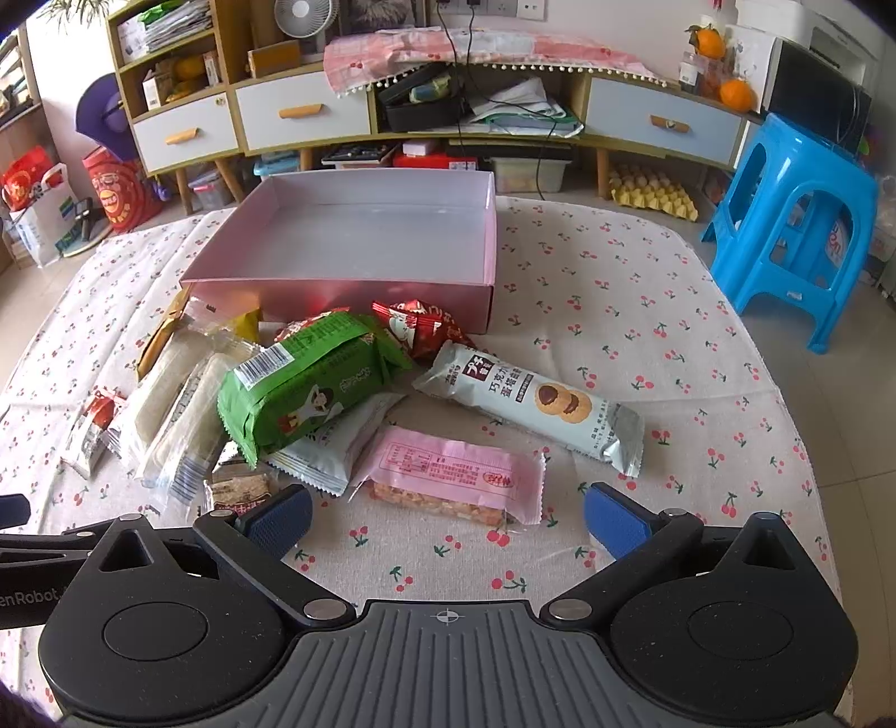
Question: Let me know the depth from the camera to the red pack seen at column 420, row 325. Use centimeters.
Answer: Approximately 25.6 centimeters.

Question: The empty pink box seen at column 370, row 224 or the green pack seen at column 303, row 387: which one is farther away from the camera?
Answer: The empty pink box sits farther back.

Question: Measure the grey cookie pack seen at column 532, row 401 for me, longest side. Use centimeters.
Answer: 13.8 centimeters end to end.

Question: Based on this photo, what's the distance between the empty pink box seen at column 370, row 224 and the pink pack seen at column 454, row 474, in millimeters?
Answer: It's about 293 millimeters.

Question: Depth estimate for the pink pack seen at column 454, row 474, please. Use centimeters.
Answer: It's roughly 20.9 centimeters from the lens.

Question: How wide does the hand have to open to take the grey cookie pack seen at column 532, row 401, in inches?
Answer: About 1.3 inches across.

